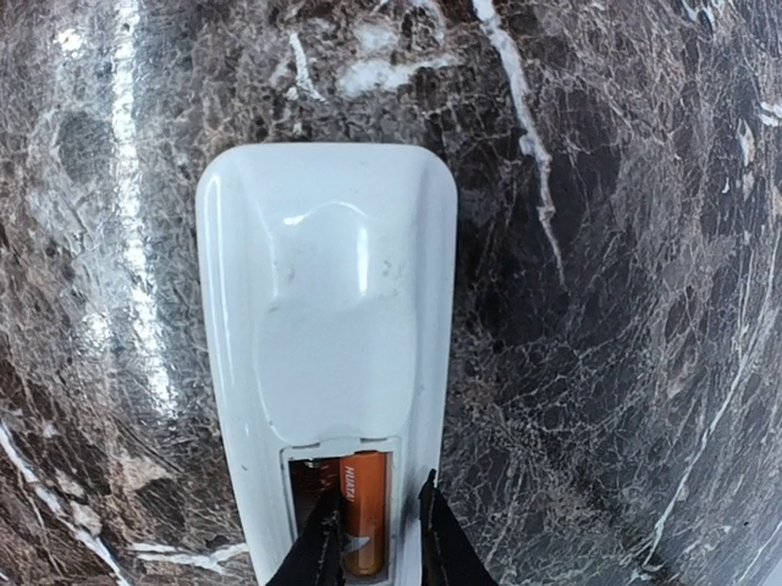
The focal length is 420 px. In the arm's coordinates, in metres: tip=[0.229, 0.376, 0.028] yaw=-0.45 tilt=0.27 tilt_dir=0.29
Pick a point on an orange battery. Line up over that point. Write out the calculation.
Orange battery: at (362, 470)
Where the gripper would land: (381, 506)
Gap right in the image ≈ -0.006 m
Gap up in the image ≈ 0.018 m
Image right, in the arm's axes = (cos(yaw), sin(yaw)) = (cos(-0.45), sin(-0.45)) = (0.900, -0.435)
Image up, in the arm's axes = (-sin(yaw), cos(yaw)) = (0.435, 0.900)
Move = gap right · image right + gap up · image up = -0.006 · (0.900, -0.435) + 0.018 · (0.435, 0.900) = (0.002, 0.019) m
Goal = tip + move = (0.229, 0.376) + (0.002, 0.019) = (0.231, 0.395) m
Length of the move = √(0.002² + 0.019²) = 0.019 m
Lined up to begin with (within 0.02 m)? 0.019 < 0.02, so yes
